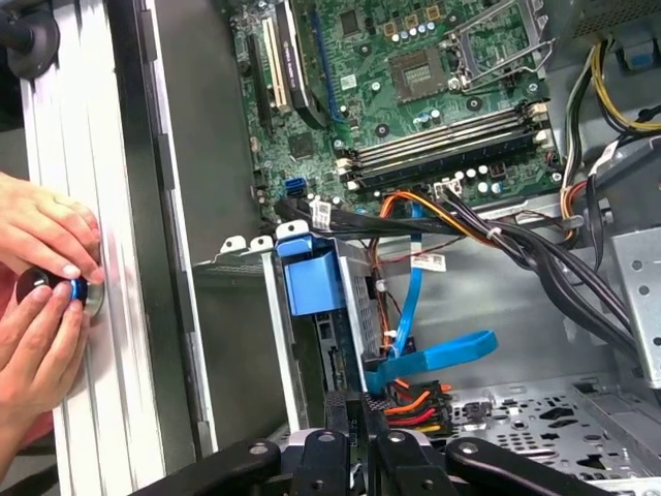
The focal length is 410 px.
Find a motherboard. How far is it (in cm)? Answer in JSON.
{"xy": [375, 97], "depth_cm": 35.0}
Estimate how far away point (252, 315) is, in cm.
31.9
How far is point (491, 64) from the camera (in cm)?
32.3
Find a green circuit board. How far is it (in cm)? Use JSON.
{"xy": [373, 56], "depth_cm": 35.3}
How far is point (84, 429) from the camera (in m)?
0.43
